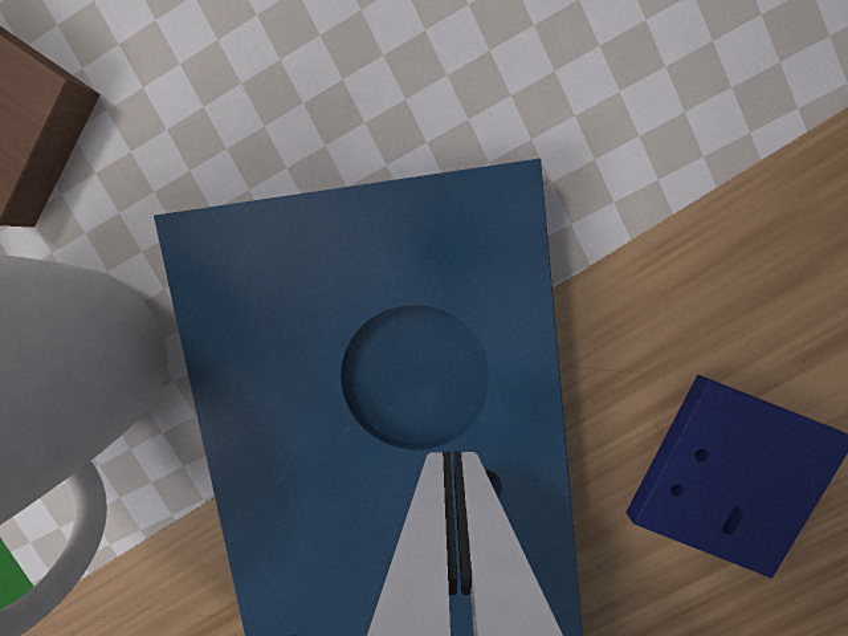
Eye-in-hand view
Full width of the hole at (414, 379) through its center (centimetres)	5.4 cm
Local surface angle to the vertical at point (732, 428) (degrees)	90°
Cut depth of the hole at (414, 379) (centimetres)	0.6 cm
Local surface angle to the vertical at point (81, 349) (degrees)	5°
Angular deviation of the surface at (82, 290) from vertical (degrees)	7°
